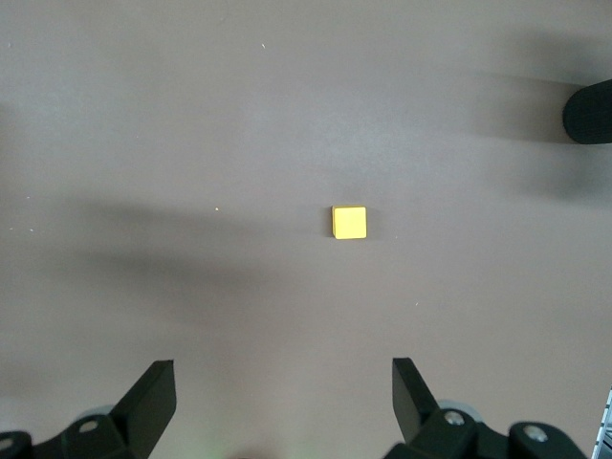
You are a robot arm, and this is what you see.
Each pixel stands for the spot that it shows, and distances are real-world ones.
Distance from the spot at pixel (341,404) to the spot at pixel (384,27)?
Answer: Approximately 25.9 in
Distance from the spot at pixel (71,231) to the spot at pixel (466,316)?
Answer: Approximately 27.8 in
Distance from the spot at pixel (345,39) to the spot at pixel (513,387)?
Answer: Approximately 27.3 in
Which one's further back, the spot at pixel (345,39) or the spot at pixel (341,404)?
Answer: The spot at pixel (341,404)
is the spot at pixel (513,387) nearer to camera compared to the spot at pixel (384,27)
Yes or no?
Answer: No
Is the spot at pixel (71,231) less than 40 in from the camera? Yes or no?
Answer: Yes
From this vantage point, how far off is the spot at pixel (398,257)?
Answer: Approximately 25.4 in
